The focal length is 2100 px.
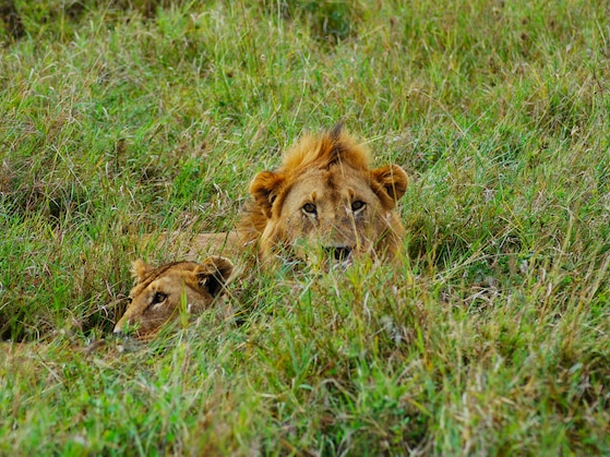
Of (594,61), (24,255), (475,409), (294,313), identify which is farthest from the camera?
(594,61)

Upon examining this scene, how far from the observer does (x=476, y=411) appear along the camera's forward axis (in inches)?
281

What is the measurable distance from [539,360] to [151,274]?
10.6 feet

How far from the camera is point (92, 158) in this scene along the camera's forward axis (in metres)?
13.4

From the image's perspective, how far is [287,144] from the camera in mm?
13930

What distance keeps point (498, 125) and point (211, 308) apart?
13.6ft

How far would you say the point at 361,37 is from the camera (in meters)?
16.4

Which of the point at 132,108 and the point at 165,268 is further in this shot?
the point at 132,108

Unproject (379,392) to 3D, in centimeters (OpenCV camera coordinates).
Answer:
(27, 59, 755)

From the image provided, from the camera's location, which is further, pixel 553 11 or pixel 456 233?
pixel 553 11

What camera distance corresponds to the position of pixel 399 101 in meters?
14.7

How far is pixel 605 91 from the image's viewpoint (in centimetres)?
1394

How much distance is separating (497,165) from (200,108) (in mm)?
2948

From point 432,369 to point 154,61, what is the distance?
8.91 metres

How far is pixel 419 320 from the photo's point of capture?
8373 millimetres

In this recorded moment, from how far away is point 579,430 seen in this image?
742 centimetres

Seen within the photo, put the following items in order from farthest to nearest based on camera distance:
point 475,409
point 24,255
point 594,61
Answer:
point 594,61
point 24,255
point 475,409

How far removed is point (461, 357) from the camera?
25.9 feet

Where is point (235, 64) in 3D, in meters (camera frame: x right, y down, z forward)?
(-0.53, -1.24, 15.81)

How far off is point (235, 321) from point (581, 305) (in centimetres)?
177

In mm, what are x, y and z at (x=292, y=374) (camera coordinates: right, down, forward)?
(-47, 574, 8219)

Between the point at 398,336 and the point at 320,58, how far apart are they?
27.0ft

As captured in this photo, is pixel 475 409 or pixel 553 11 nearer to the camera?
pixel 475 409
